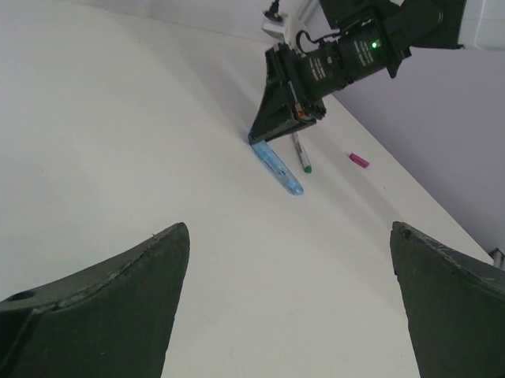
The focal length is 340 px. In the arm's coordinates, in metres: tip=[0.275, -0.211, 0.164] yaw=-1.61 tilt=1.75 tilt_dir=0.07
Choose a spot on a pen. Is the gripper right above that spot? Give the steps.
Pen: at (304, 157)
Where the gripper would land: (172, 367)
Gap right in the picture ≈ 0.109 m
Gap up in the picture ≈ 0.333 m
Picture right, in the arm's axes = (cos(yaw), sin(yaw)) = (cos(-1.61), sin(-1.61)) = (-0.039, -0.999)
Picture up, in the arm's axes = (-sin(yaw), cos(yaw)) = (0.999, -0.039)
Move = gap right · picture right + gap up · picture up = 0.109 · (-0.039, -0.999) + 0.333 · (0.999, -0.039) = (0.328, -0.122) m
Target = tip + move = (0.275, -0.211) + (0.328, -0.122) = (0.603, -0.333) m
Distance to move = √(0.328² + (-0.122)²) = 0.350 m
Lined up (within 0.02 m)? 0.350 ≥ 0.02, so no
